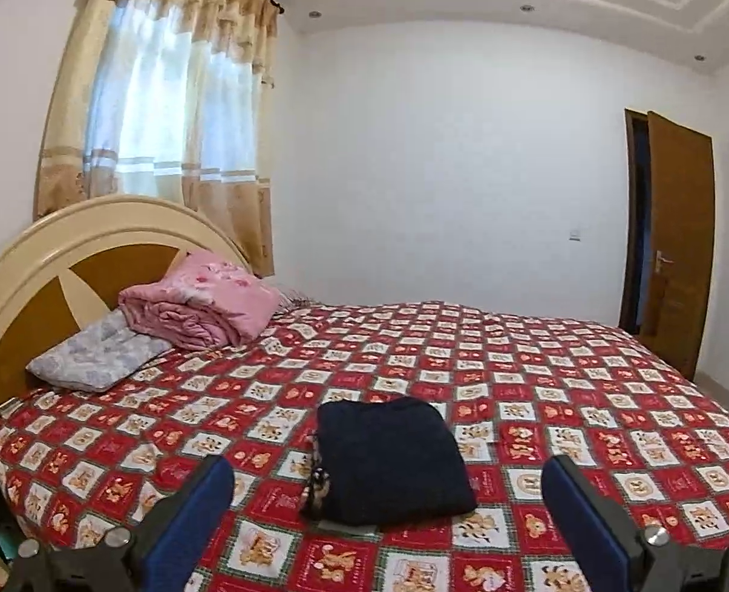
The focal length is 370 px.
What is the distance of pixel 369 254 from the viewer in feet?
8.512

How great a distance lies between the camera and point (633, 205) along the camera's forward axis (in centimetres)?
216.8

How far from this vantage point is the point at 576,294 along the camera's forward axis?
2396 millimetres

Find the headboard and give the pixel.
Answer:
[2,277]

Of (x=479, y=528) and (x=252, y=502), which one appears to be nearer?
(x=479, y=528)

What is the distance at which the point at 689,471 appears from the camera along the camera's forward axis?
0.417 metres

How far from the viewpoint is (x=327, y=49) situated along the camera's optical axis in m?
2.499

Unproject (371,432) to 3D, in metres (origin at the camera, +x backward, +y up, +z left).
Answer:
(-0.548, -0.211, -0.010)

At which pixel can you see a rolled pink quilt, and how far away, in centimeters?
[195, 301], 114.6 centimeters

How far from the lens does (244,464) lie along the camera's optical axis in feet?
1.787

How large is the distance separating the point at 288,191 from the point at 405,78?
1.216 meters

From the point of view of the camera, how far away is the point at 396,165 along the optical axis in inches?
98.60

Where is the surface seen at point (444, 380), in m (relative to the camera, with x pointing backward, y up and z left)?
(-0.919, -0.216, -0.207)

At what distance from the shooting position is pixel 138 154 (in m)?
1.254

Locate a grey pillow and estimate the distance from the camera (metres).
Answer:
[92, 355], 0.893 metres

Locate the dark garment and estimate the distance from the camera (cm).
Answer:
[389, 462], 48.0 cm

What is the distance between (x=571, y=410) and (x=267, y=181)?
2120mm

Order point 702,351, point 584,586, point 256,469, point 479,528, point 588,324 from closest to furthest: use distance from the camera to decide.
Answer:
point 584,586
point 479,528
point 256,469
point 588,324
point 702,351

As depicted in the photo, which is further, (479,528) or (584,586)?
(479,528)

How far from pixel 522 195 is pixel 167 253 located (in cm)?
222.6

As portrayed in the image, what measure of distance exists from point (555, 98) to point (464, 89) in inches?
27.00

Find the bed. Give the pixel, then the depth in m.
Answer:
[516,375], 0.914 m
